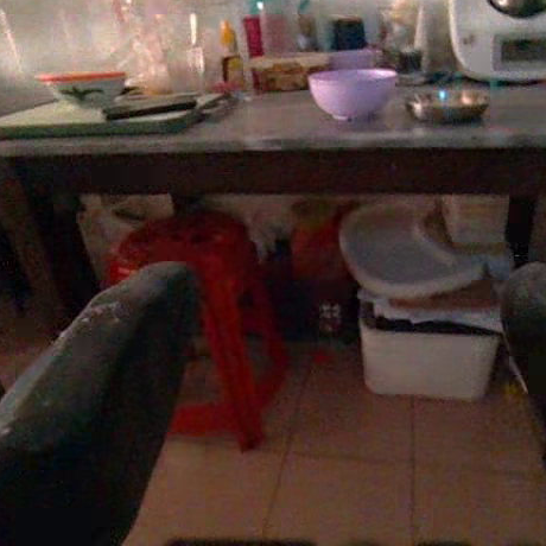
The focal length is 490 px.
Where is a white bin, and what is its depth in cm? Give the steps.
Location: (427, 338)
Edge pixels: (361, 351), (492, 369)
Apparent size = √((492 − 361)² + (369 − 351)²) = 132 px
Real size ≈ 29.7 cm
Depth = focal length × real size / apparent size = 490 × 29.7 / 132 = 110.2 cm
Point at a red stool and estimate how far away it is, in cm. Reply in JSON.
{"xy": [218, 284], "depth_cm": 91.6}
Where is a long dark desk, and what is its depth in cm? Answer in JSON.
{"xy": [414, 125], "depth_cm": 70.5}
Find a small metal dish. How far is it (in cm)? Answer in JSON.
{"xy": [446, 102], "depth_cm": 72.0}
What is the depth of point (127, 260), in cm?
92.7
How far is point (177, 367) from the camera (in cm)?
8.5
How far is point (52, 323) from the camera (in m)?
0.983
